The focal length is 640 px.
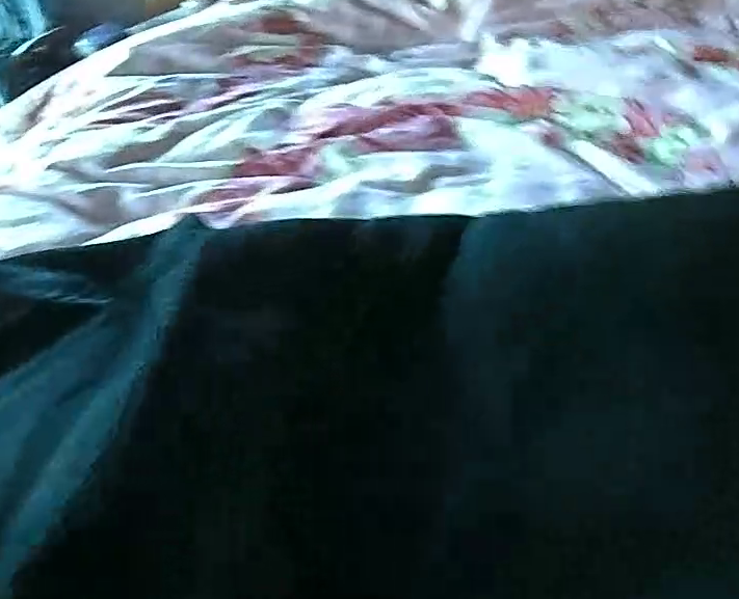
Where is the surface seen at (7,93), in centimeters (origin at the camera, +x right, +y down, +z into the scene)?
(-94.0, -63.1, 152.3)

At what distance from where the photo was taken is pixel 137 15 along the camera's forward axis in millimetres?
1885

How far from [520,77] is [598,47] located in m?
0.112

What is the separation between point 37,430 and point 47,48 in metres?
1.920

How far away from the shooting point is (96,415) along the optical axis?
207 mm

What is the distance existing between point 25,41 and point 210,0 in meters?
0.659

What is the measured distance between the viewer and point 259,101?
0.543 meters

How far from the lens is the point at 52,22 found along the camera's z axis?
179.5 centimetres

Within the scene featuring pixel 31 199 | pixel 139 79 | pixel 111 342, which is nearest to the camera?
pixel 111 342

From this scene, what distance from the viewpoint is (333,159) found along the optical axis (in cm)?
40.6

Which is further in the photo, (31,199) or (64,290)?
(31,199)

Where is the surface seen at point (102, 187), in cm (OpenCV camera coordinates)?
(-18.8, -8.9, 43.8)

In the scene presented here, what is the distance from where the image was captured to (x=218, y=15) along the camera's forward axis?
68.5 cm

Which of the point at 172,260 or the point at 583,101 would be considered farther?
the point at 583,101

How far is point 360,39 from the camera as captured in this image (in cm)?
64.5

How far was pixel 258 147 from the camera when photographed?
1.466 feet

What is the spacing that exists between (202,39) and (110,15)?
154.6 cm

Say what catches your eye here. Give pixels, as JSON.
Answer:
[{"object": "pants", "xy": [629, 437]}]
